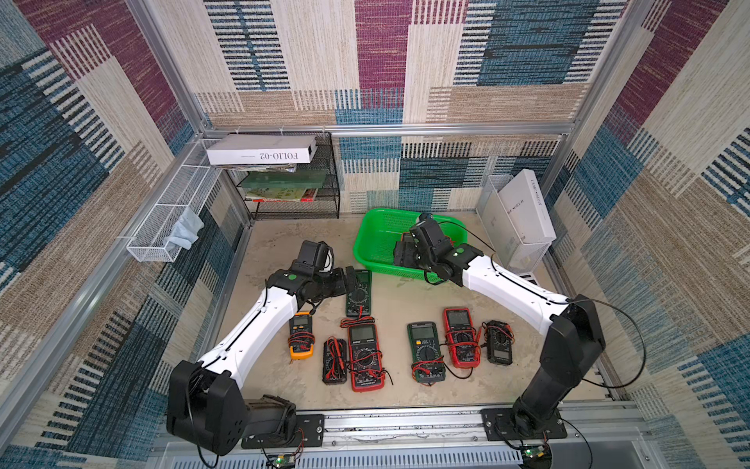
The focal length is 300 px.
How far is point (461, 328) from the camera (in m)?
0.871
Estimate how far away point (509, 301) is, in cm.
52.9
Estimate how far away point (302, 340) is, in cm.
85.5
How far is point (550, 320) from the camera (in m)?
0.465
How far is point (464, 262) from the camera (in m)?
0.593
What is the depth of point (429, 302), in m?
0.983
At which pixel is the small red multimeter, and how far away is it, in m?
(464, 341), 0.839 m
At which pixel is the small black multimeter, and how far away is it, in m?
(492, 357), 0.833 m
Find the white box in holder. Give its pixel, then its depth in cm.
(522, 199), 98.3 cm
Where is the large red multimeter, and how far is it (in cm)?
(365, 356), 83.0 cm
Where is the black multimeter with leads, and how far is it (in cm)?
(334, 363), 81.3 cm
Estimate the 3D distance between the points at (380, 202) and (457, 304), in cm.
51.5
